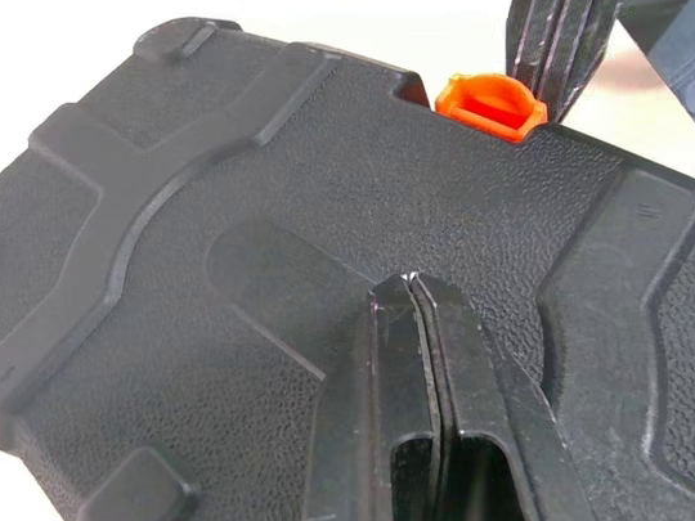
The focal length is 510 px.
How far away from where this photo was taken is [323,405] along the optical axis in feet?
0.217

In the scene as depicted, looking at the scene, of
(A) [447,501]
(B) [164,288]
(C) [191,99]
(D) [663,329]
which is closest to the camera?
(A) [447,501]

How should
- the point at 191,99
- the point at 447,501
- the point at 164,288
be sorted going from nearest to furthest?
the point at 447,501 < the point at 164,288 < the point at 191,99

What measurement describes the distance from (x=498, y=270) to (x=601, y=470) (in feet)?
0.146

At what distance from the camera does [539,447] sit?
0.058 metres

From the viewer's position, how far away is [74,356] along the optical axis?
4.81 inches

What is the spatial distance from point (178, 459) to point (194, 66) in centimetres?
12.0

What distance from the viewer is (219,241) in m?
0.130

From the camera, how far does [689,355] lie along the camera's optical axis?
0.318 ft

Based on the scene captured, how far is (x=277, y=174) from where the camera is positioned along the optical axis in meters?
0.138

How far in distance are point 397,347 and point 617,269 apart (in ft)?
0.212

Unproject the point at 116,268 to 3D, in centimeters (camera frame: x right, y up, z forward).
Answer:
(-5.9, -0.2, 13.2)

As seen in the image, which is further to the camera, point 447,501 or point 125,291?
point 125,291

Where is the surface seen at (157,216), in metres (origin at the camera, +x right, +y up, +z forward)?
(-0.051, 0.012, 0.139)

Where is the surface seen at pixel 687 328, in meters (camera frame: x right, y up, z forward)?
(0.069, -0.014, 0.100)

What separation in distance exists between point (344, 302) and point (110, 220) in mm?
73

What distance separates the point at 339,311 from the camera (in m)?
0.112

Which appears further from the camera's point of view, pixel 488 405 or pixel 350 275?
pixel 350 275

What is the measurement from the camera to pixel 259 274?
12.3 cm

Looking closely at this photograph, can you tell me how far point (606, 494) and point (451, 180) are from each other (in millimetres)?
76

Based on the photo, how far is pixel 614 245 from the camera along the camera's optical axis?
0.110m

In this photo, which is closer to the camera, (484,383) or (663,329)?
(484,383)

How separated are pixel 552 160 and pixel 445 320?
6.8cm
